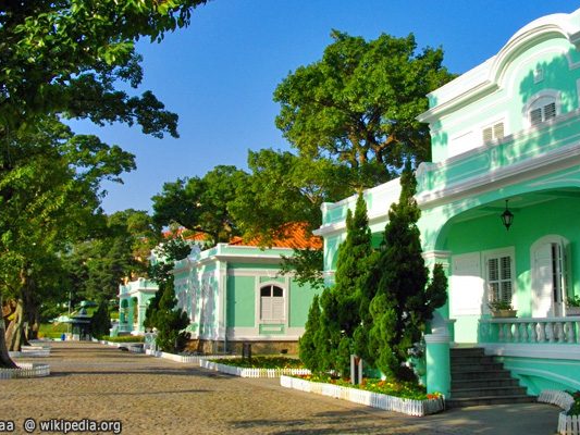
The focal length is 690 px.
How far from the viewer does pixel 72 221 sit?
22695 mm

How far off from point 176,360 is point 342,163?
11.7m

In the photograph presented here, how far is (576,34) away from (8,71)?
11.6m

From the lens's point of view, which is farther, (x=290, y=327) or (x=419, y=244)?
(x=290, y=327)

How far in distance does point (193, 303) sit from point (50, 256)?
10831mm

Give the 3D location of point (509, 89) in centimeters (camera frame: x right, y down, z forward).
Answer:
(516, -300, 1604)

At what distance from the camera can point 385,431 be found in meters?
9.85

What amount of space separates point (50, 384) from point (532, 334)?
36.6 feet

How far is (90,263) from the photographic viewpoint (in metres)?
66.1

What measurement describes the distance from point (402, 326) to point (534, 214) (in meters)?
4.58

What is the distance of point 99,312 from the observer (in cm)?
5984

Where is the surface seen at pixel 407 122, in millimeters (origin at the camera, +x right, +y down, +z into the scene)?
(3395, -2748, 19822)

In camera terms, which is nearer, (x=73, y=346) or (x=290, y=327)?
(x=290, y=327)

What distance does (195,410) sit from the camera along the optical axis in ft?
39.4

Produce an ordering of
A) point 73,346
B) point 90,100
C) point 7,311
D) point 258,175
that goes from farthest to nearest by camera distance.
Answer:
point 73,346 → point 7,311 → point 258,175 → point 90,100

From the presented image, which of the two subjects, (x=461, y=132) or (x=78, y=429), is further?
(x=461, y=132)

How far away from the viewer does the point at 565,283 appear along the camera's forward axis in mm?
14265

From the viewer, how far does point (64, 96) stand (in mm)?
7528

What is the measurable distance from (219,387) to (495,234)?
24.8 feet

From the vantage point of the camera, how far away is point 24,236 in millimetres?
19137

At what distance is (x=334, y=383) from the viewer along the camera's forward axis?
14836 mm

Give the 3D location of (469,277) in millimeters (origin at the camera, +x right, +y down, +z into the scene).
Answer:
(4550, 1531, 17346)

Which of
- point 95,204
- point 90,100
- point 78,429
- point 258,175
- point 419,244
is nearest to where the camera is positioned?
point 78,429
